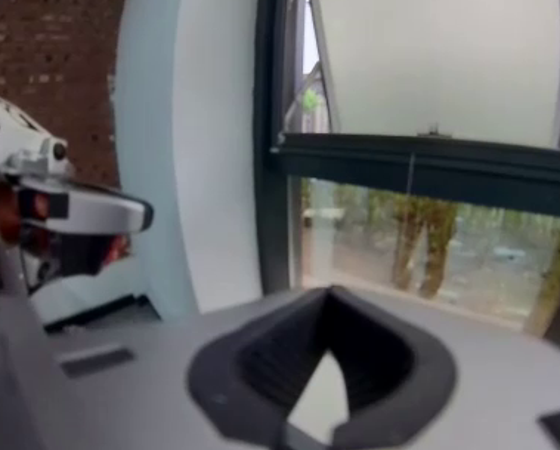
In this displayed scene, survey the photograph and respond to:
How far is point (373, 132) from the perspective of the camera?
74.3 cm

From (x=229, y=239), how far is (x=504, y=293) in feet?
3.077

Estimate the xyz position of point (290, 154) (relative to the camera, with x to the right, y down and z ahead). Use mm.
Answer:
(26, -199, 616)

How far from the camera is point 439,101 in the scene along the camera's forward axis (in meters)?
0.511

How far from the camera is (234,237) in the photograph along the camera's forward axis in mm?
724

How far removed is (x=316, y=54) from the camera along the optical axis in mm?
638

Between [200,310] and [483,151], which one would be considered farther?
[200,310]

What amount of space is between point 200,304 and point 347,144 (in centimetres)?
62.7

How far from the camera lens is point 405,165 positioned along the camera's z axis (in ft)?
1.330

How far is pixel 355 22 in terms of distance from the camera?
1.714 ft

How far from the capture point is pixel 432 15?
362 millimetres

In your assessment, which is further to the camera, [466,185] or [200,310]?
[200,310]

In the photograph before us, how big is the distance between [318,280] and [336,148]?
2.199 ft

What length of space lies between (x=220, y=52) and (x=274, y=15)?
0.215 m

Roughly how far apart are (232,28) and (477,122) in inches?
31.45

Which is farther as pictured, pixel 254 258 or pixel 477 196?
pixel 254 258

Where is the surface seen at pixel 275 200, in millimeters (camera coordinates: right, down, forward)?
(-16, -82, 766)

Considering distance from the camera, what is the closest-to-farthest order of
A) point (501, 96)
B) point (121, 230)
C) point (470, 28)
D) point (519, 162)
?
point (121, 230), point (519, 162), point (470, 28), point (501, 96)

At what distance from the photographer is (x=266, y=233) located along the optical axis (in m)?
0.785

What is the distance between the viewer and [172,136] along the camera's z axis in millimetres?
495

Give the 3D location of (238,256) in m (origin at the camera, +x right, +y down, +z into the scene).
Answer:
(-0.137, 0.106, 0.759)

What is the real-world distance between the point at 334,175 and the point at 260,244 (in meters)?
0.387

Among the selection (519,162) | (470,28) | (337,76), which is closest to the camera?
(519,162)
